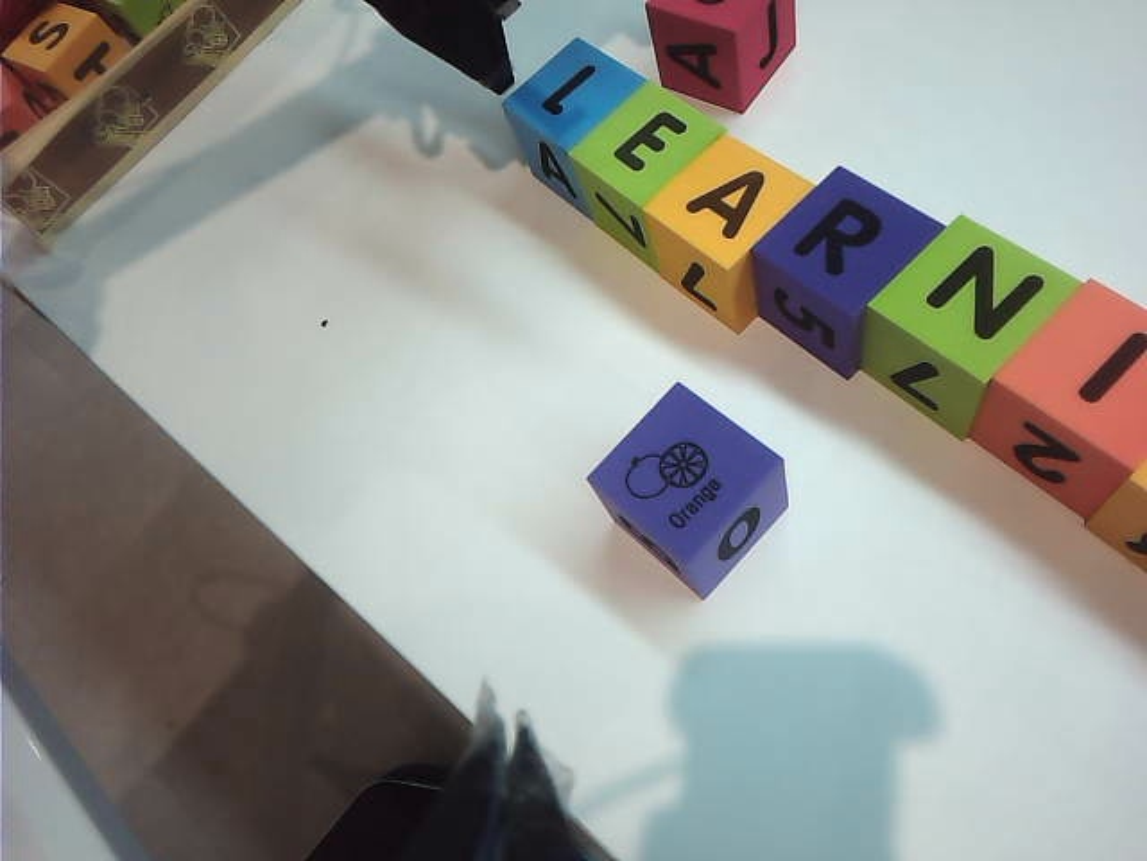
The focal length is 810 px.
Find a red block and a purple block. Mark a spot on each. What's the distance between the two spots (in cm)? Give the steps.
Red block: pixel (719, 49), depth ≈ 38.8 cm
Purple block: pixel (690, 485), depth ≈ 29.3 cm
Gap in the image plane ≈ 20.2 cm
Depth gap = 38.8 − 29.3 = 9.5 cm
Distance = √(gap in the image plane² + depth gap²) = √(20.2² + 9.5²) = 22.3 cm
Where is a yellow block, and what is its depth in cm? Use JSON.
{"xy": [1121, 519], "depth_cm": 27.8}
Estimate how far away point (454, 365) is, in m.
0.403
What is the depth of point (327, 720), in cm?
115.5
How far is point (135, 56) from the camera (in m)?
0.490
